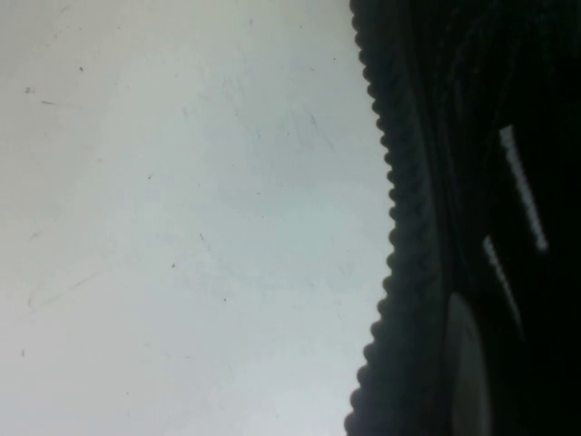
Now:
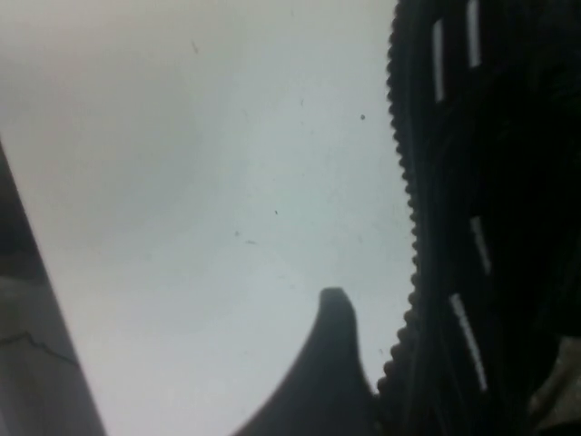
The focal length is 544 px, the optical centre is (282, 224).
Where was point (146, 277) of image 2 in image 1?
out of view
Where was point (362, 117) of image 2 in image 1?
out of view
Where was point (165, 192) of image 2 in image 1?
out of view
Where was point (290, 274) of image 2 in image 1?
[94, 143]
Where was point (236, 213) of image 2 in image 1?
[24, 61]
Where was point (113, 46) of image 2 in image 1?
out of view
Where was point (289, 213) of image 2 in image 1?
[94, 69]
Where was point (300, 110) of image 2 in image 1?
out of view
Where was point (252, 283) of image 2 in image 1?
[44, 150]
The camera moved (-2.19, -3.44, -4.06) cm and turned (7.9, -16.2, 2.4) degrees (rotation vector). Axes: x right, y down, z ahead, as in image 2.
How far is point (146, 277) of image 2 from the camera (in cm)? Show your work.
Same point in image 1: out of view, so can't triangulate
Estimated depth ~ 37.8 cm
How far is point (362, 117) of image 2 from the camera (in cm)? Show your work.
Same point in image 1: out of view, so can't triangulate
Estimated depth ~ 41.5 cm
